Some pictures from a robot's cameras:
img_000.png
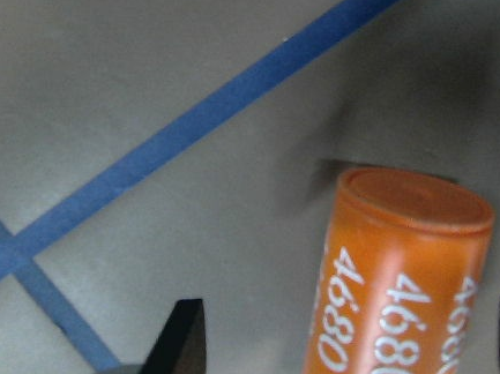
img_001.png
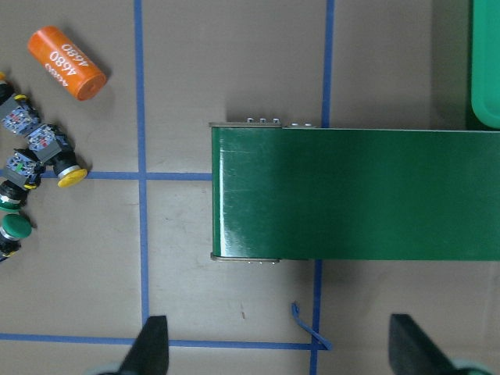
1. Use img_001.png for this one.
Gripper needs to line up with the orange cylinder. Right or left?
Left.
